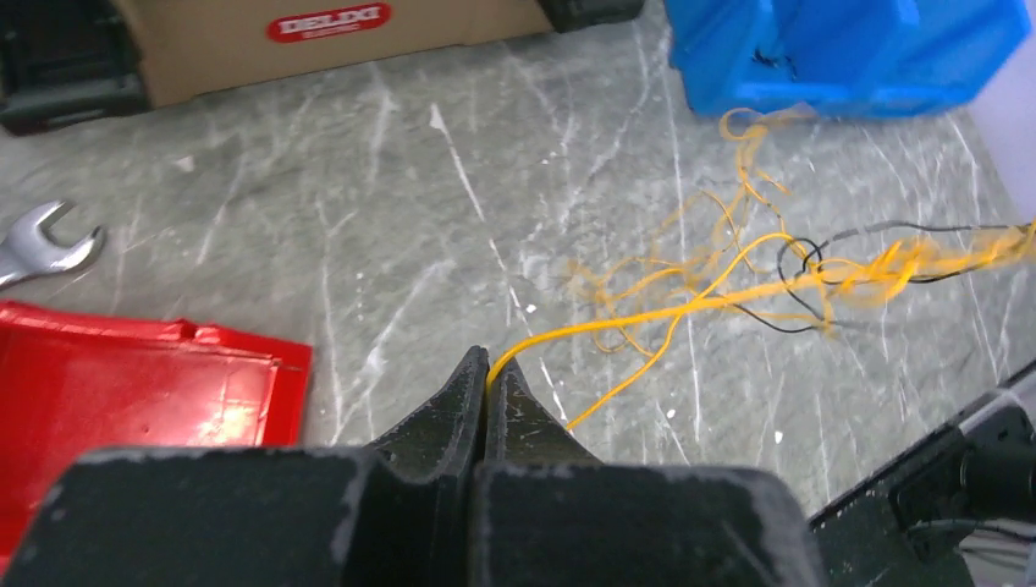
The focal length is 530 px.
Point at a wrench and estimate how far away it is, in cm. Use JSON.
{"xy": [33, 257], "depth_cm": 31.4}
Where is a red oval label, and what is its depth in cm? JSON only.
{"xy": [310, 25], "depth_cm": 32.3}
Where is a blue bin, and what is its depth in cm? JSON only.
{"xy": [865, 58], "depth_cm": 44.8}
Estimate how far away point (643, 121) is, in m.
0.466
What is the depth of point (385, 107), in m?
0.400
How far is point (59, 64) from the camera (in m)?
0.219
